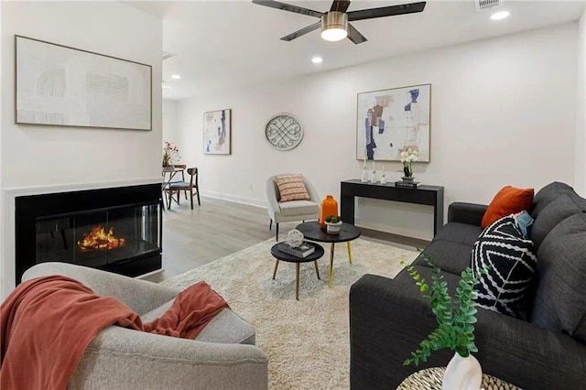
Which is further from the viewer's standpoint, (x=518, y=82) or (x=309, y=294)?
(x=518, y=82)

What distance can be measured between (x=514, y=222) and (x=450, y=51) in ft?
10.3

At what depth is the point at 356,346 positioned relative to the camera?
4.68 feet

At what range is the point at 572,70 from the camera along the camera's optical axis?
3.26 m

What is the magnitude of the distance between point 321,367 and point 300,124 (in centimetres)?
456

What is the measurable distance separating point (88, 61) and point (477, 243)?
3119 mm

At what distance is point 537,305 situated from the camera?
1.18 metres

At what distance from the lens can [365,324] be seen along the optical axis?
4.52 feet

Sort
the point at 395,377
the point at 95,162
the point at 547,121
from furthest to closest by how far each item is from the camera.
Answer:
the point at 547,121 > the point at 95,162 > the point at 395,377

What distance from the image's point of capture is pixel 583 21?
290 cm

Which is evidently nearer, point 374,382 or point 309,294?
point 374,382

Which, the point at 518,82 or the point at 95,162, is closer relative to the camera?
the point at 95,162

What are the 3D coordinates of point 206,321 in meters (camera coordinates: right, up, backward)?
(-0.39, -0.56, -1.40)

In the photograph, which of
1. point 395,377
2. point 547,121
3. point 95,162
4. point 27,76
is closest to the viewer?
point 395,377

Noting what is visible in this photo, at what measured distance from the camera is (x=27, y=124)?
7.59 ft

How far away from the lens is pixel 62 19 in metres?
2.47

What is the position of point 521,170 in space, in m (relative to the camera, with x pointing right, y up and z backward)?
(2.64, 0.28, -3.63)

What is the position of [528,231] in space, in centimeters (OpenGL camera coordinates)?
(148, -23, -197)

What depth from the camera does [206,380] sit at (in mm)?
890

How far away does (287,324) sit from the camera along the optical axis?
86.7 inches

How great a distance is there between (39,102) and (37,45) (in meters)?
0.42

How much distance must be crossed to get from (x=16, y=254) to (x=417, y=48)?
4674 millimetres

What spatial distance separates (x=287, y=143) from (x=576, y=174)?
4146 millimetres
